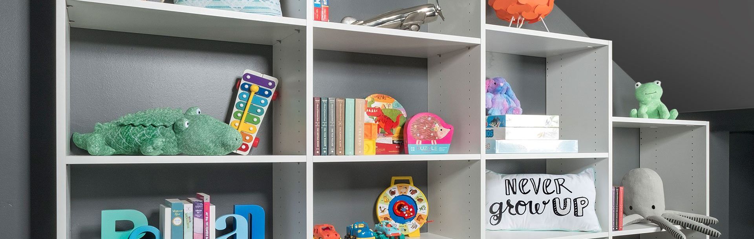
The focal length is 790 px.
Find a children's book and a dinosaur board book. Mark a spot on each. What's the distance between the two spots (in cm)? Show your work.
Children's book: at (317, 127), depth ≈ 258.0 cm
Dinosaur board book: at (383, 125), depth ≈ 291.7 cm
Offset across the image ≈ 22.1 cm
Depth offset = 291.7 − 258.0 = 33.7 cm
Total distance = √(offset across the image² + depth offset²) = √(22.1² + 33.7²) = 40.3 cm
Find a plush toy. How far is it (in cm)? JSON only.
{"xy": [160, 134], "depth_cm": 235.6}
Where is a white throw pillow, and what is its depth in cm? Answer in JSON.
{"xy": [540, 201], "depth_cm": 307.2}
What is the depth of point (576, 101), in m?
3.254
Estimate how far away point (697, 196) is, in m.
3.425
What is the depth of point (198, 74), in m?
2.714
